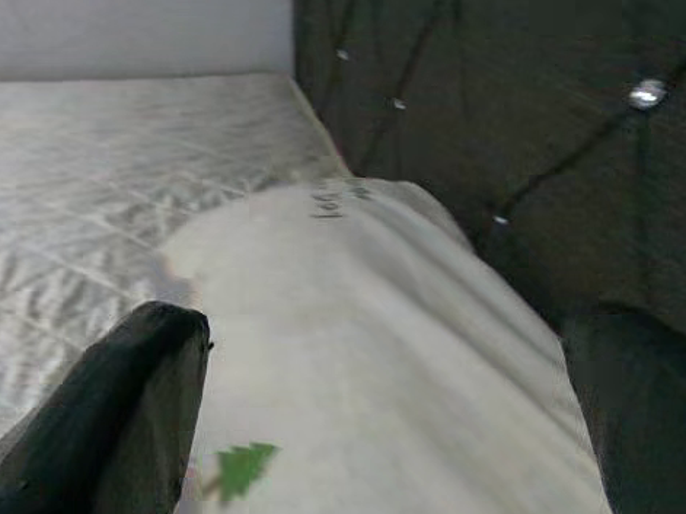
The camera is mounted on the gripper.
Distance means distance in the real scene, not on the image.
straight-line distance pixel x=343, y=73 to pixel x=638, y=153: 669 millimetres
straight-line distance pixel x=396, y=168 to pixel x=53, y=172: 557 millimetres
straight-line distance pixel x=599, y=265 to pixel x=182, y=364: 379 millimetres
